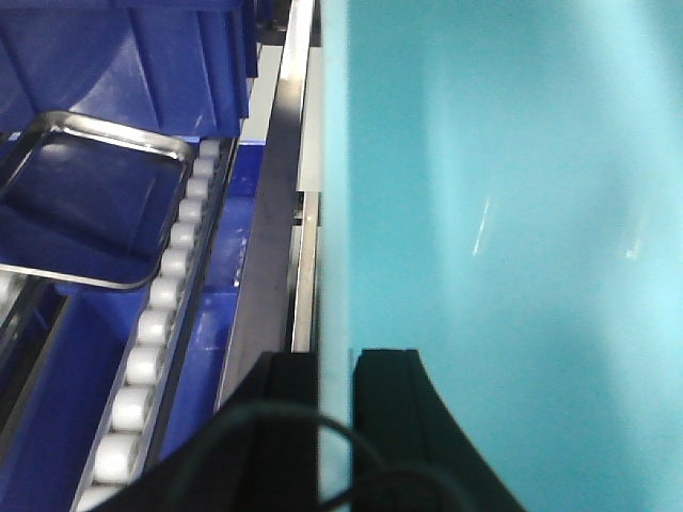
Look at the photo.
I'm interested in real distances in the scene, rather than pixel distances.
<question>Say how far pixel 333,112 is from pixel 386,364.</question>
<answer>Around 7 cm.</answer>
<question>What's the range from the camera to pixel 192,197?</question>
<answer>Around 59 cm.</answer>
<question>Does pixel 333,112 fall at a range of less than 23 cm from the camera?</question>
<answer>Yes.</answer>
